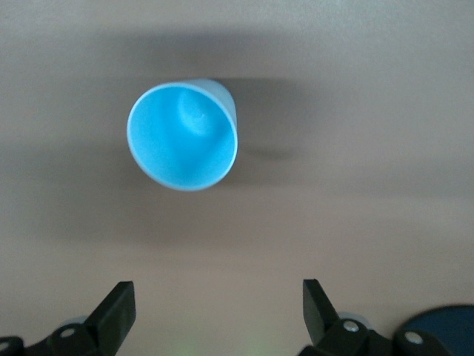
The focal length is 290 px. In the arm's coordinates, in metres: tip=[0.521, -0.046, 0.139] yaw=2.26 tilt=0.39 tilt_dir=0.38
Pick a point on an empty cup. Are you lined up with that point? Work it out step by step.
Empty cup: at (184, 136)
Spot straight below the gripper: (244, 168)
Error right in the picture: about -0.058 m
Error up in the picture: about 0.037 m
Picture right, in the arm's axes = (cos(yaw), sin(yaw)) = (cos(2.26), sin(2.26)) = (-0.636, 0.772)
Picture up, in the arm's axes = (-sin(yaw), cos(yaw)) = (-0.772, -0.636)
Move = error right * picture right + error up * picture up = -0.058 * (-0.636, 0.772) + 0.037 * (-0.772, -0.636) = (0.008, -0.068) m
New position = tip + move = (0.521, -0.046) + (0.008, -0.068) = (0.529, -0.114) m
Length of the move = sqrt(0.008^2 + (-0.068)^2) = 0.068 m
Lined up (within 0.02 m)? 0.068 >= 0.02, so no
